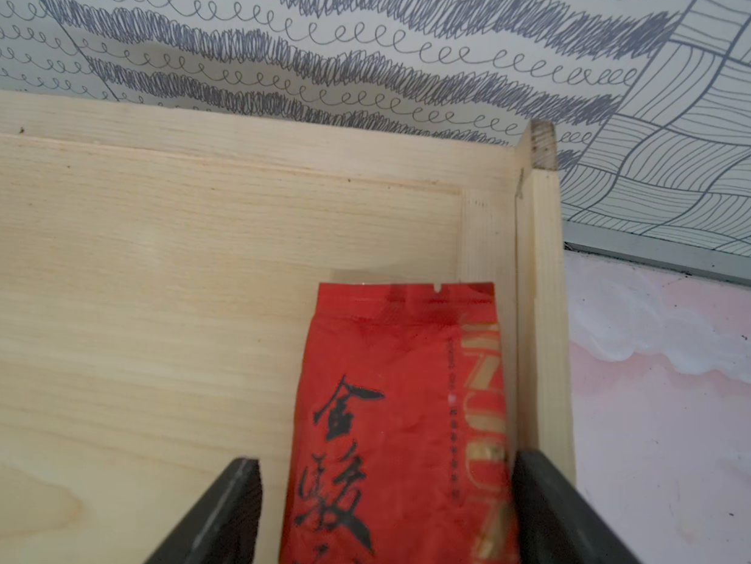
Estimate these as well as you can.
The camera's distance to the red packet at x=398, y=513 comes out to 86 mm.
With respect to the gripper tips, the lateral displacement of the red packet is 3 mm right.
